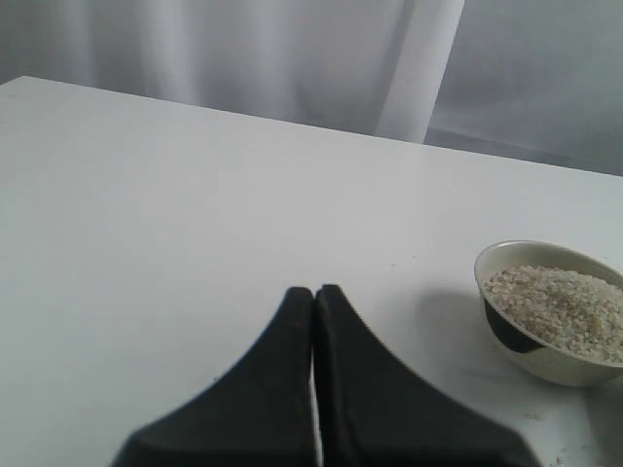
[request] Determine the left-right offset of the rice from the fingertips. A rough figure will do.
[reply] right 0.18 metres
[request] Going 0.45 metres along the direction the fingers point: short of the rice still?
[reply] no
[request] The white bowl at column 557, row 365 within 0.44 metres of the fingers' ends?
[reply] yes
